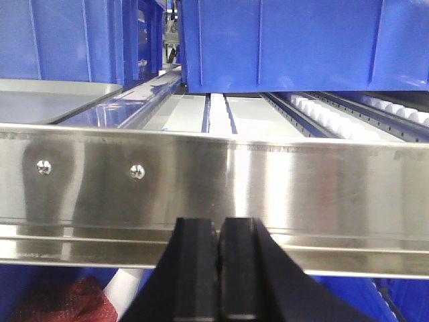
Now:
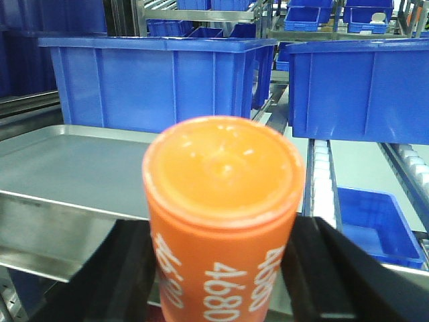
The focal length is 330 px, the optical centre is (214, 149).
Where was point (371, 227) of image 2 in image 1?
hidden
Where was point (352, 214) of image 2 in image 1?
hidden
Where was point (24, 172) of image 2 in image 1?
out of view
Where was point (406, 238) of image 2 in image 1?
hidden
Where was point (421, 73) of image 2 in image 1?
[305, 16]
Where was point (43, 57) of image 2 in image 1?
out of view
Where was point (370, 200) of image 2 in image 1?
hidden
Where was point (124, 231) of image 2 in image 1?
on the gripper
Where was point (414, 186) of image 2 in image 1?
[308, 117]
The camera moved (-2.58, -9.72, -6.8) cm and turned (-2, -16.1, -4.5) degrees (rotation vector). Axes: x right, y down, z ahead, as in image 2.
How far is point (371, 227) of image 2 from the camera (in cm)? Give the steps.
In image 1: hidden, so can't triangulate
Depth by eye ~ 137.3 cm
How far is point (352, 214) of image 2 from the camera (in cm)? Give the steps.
In image 1: hidden, so can't triangulate
Depth by eye ~ 139.5 cm
